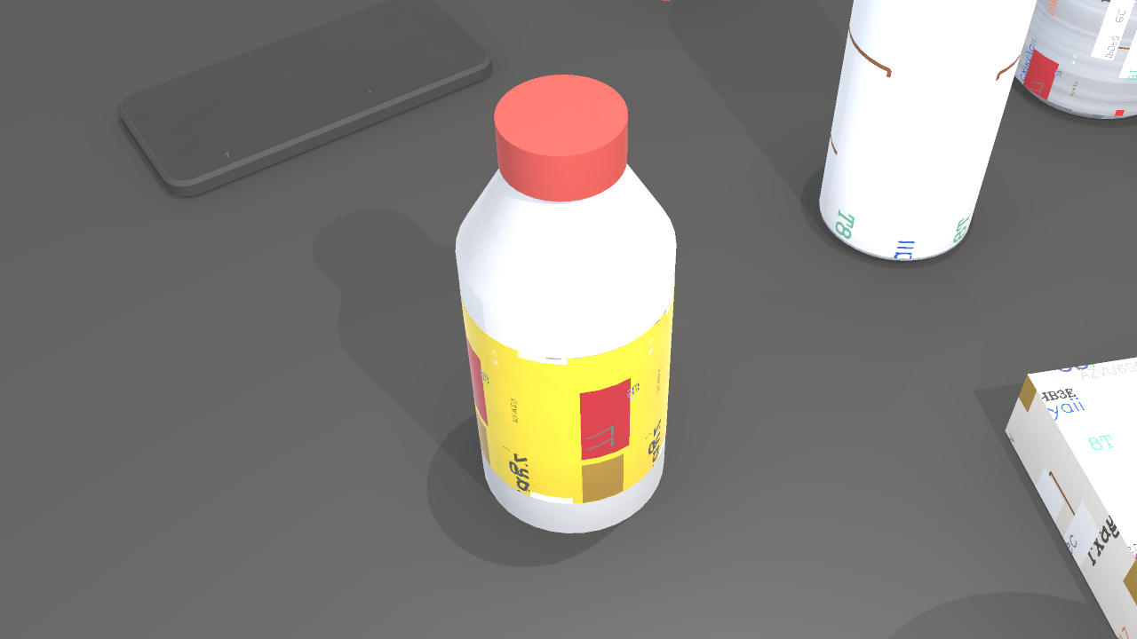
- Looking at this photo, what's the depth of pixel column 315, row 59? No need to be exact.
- It's 49 centimeters away.
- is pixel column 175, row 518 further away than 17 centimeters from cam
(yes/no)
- yes
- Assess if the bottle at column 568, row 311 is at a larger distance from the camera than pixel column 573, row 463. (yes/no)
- no
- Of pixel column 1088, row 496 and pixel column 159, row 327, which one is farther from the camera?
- Pixel column 159, row 327, I'd say.
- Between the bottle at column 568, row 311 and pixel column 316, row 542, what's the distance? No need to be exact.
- Around 12 centimeters.
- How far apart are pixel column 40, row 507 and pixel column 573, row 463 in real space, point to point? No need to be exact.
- Looks like 16 centimeters.
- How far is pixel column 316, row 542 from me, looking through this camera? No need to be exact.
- Around 34 centimeters.
